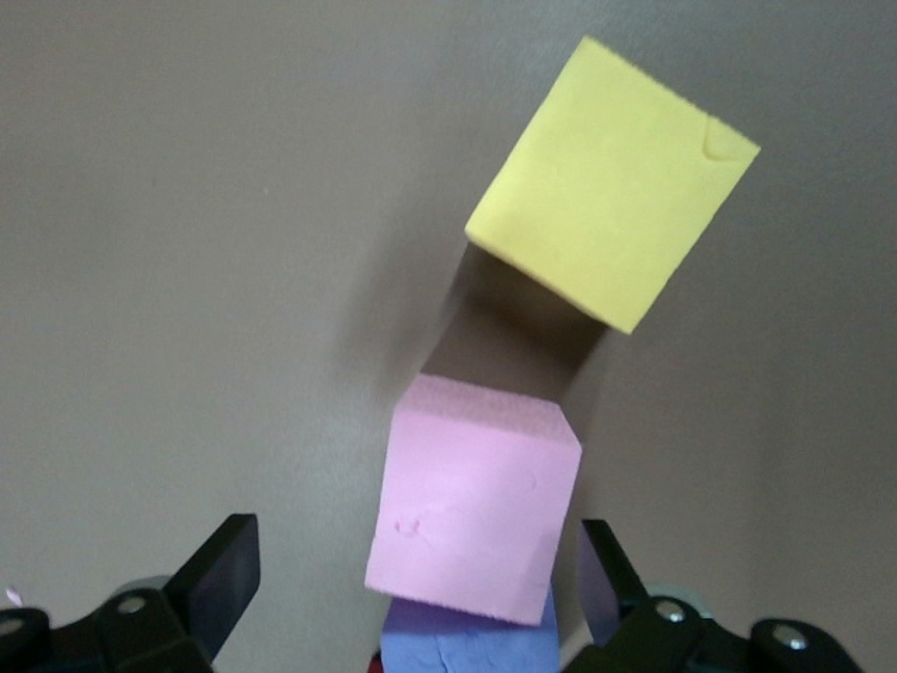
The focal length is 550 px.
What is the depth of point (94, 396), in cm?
24.1
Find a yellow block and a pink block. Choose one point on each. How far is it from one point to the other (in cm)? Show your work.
Yellow block: at (618, 174), depth ≈ 15.4 cm
Pink block: at (481, 459), depth ≈ 17.1 cm
Gap across the image ≈ 9.3 cm
Depth gap = 17.1 - 15.4 = 1.7 cm
Total distance = √(gap across the image² + depth gap²) = √(9.3² + 1.7²) = 9.5 cm
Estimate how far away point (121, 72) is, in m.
0.219
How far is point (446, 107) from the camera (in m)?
0.212
